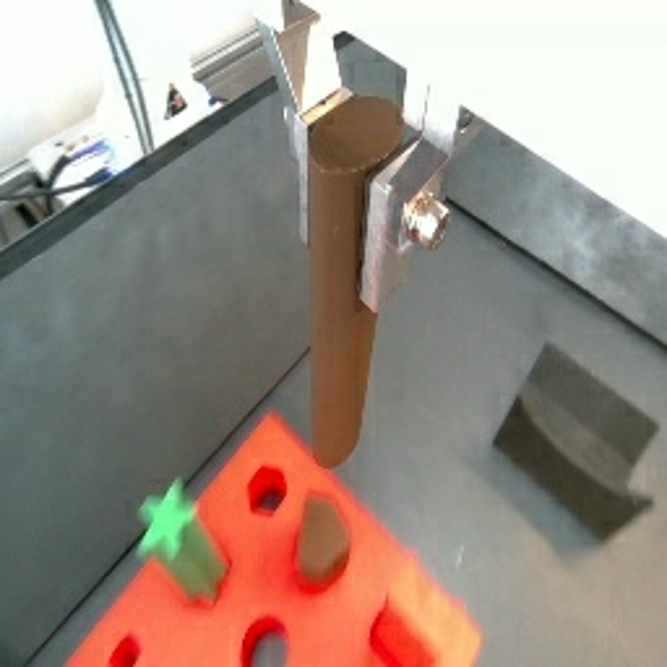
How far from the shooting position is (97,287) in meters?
0.36

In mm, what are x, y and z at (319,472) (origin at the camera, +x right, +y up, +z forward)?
(-6, -93, 370)

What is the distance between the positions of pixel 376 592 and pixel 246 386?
0.685 ft

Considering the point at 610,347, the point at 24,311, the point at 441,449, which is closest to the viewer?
the point at 24,311

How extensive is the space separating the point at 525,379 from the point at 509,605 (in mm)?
194

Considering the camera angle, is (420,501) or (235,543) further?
(420,501)

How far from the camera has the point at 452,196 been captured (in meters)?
0.61

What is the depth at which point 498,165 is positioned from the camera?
0.58 m

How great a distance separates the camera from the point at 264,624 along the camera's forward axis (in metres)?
0.32

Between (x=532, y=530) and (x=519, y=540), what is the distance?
0.66 inches

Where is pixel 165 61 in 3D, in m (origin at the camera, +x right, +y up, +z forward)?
(-0.205, 0.265, 0.518)

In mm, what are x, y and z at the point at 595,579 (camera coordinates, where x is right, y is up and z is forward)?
(248, -168, 372)

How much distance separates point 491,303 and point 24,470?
0.52m

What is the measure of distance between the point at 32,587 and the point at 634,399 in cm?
61.9

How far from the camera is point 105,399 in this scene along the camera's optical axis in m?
0.37

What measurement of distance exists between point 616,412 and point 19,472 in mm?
564

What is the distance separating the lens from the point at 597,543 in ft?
1.27

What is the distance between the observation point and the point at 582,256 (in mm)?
527

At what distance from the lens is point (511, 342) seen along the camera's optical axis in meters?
0.50

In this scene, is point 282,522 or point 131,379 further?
point 131,379

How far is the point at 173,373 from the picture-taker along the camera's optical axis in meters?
0.40

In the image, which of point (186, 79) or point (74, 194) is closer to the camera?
point (186, 79)

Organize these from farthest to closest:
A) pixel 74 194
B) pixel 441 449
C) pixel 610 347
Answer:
pixel 74 194 → pixel 610 347 → pixel 441 449
